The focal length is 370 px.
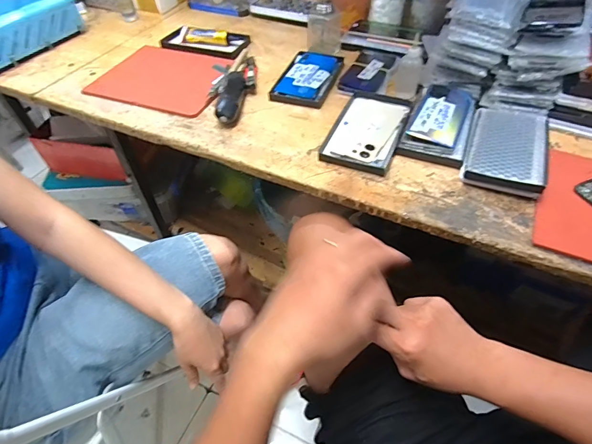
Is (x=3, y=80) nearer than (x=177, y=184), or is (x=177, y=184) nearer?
(x=3, y=80)

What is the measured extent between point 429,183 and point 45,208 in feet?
1.718

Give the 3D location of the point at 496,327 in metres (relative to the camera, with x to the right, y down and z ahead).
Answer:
(0.537, 0.282, 0.996)

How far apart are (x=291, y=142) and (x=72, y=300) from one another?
40.2 centimetres

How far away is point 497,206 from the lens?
492 millimetres

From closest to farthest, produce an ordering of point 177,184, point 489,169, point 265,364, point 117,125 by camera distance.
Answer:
point 265,364 → point 489,169 → point 117,125 → point 177,184

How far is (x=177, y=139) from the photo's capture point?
59.6 centimetres

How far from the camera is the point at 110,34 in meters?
0.831

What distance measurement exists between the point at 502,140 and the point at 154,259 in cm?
53.9

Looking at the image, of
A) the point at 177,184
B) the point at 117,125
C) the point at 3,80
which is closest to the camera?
the point at 117,125

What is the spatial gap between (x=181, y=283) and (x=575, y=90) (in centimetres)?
66.0

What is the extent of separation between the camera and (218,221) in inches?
48.69

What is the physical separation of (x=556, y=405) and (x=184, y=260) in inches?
18.84

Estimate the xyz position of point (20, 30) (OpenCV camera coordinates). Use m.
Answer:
(-0.533, -0.370, 0.719)

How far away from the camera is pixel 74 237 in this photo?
499 millimetres

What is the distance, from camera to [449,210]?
490 mm

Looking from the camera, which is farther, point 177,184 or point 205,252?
point 177,184

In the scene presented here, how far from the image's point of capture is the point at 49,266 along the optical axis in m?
0.581

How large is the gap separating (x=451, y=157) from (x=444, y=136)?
3.5cm

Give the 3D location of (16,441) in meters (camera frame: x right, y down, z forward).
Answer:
(-0.297, 0.233, 0.395)

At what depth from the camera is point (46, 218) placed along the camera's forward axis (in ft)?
1.624

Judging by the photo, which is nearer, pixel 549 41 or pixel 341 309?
pixel 341 309

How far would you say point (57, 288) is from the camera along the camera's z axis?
1.904ft
